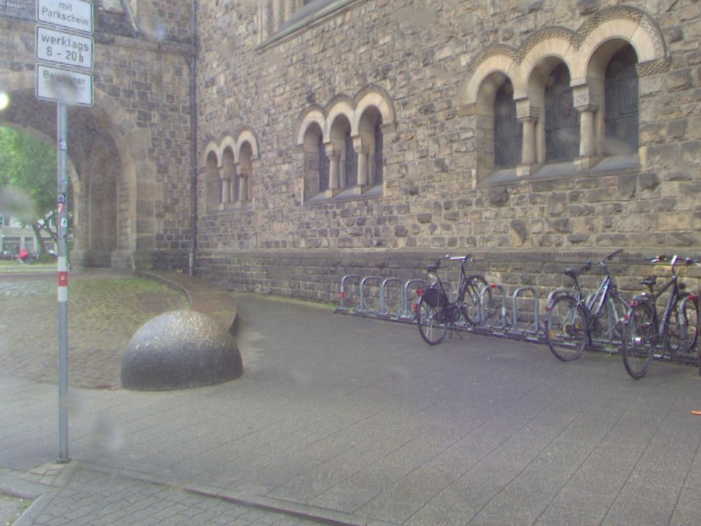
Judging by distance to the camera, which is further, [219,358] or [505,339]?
[505,339]

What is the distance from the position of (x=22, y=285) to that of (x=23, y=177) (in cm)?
6311

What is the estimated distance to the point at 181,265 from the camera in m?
20.2

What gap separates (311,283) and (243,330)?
4018 millimetres

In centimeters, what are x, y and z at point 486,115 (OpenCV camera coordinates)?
(217, -227, 1127)

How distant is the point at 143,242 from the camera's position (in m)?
19.7

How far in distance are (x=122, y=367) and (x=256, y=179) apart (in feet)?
30.9

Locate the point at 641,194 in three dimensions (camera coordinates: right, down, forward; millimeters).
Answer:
(3604, -820, 8802)

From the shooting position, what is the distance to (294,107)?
15.9 meters

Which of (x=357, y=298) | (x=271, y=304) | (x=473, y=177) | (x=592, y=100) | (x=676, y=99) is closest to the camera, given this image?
(x=676, y=99)

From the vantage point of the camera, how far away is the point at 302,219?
15568mm

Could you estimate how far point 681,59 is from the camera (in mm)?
8322

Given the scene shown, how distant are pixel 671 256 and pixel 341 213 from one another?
7265 millimetres

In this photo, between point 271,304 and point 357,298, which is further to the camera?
point 271,304

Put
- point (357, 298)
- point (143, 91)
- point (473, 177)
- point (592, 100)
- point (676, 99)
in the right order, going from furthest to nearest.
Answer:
point (143, 91)
point (357, 298)
point (473, 177)
point (592, 100)
point (676, 99)

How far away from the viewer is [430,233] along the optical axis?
12115 mm

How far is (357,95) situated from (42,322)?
6899 millimetres

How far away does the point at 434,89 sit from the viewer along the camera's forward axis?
39.3 ft

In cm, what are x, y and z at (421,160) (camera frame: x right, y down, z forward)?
(123, -170, 1229)

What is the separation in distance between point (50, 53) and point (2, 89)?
1472 cm

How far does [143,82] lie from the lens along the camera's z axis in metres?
19.6

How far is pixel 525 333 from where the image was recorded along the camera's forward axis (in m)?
9.78

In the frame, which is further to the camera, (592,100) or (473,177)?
(473,177)
